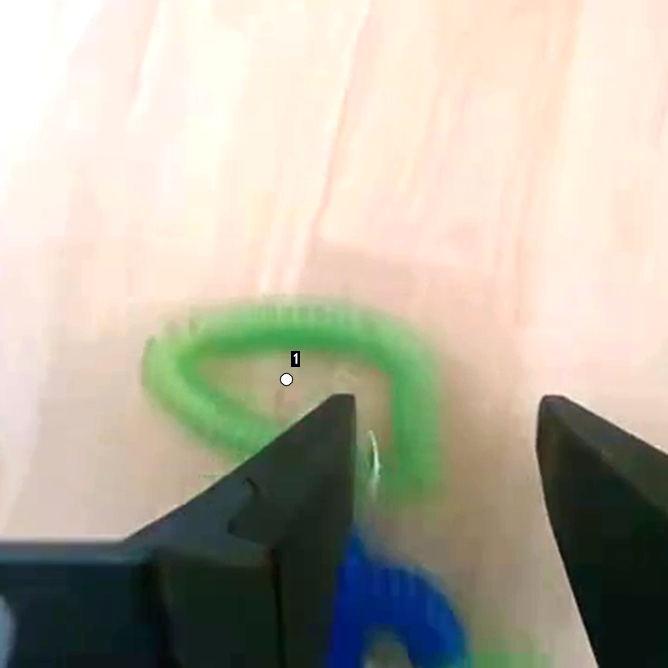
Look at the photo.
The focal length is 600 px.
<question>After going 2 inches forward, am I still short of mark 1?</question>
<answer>No</answer>
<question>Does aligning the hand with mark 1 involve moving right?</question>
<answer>No</answer>
